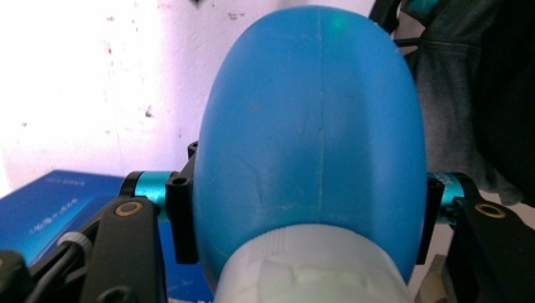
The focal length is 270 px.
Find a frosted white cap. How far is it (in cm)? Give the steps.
Position in the image: (309, 263)
Edge pixels: (227, 263), (393, 263)
Apparent size = 393 - 227 = 166 px
Physical size ~ 3.5 cm
Distance = focal length * physical size / apparent size = 270 * 3.5 / 166 = 5.7 cm
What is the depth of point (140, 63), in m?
0.293
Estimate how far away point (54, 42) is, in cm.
28.8
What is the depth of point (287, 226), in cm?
6.3
